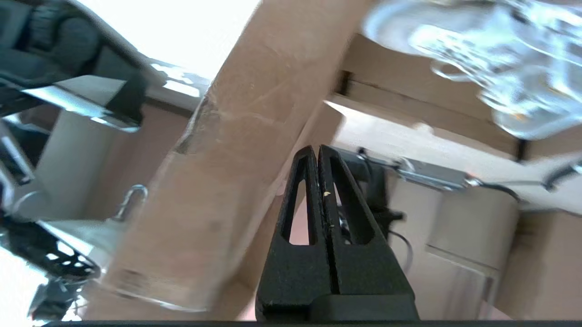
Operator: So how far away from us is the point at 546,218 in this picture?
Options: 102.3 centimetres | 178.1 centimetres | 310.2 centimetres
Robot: 102.3 centimetres
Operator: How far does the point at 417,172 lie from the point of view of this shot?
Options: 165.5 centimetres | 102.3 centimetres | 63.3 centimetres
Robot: 102.3 centimetres
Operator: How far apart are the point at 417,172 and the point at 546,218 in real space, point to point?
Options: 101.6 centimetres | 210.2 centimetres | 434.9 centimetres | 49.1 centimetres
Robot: 49.1 centimetres
